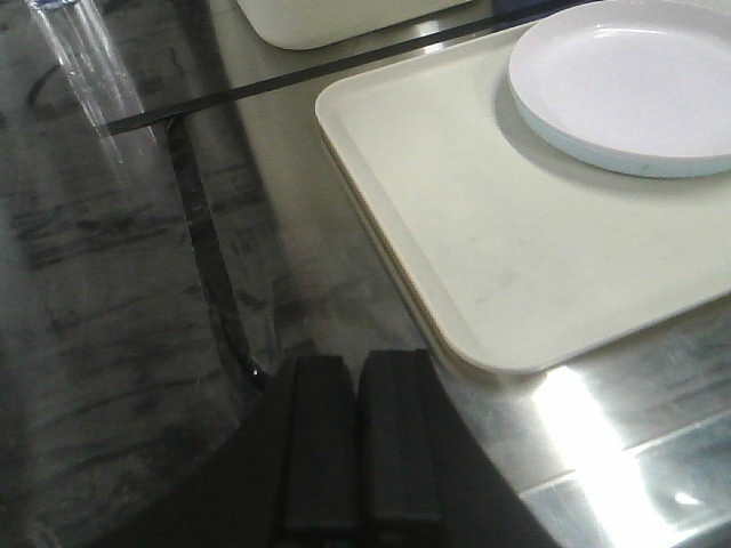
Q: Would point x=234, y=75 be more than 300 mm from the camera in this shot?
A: Yes
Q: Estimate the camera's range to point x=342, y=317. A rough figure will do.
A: Approximately 301 mm.
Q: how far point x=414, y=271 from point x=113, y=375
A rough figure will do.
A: Estimated: 166 mm.
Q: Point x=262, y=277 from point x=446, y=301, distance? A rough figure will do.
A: Somewhere around 105 mm.
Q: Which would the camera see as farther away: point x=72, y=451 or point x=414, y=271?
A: That's point x=414, y=271.
